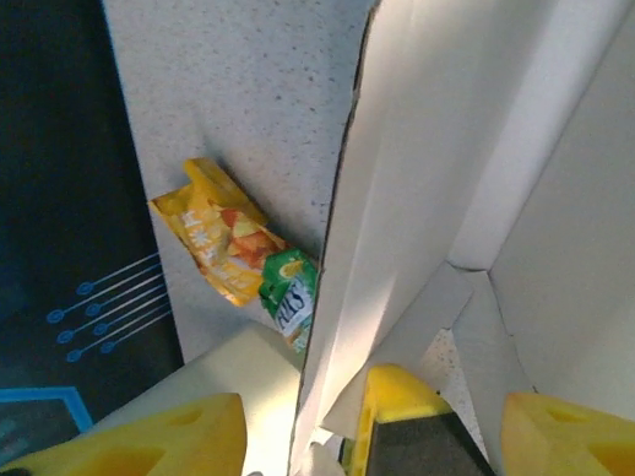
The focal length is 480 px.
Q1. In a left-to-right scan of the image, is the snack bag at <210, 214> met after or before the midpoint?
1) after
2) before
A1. 2

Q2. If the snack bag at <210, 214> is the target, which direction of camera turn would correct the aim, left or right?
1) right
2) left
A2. 2

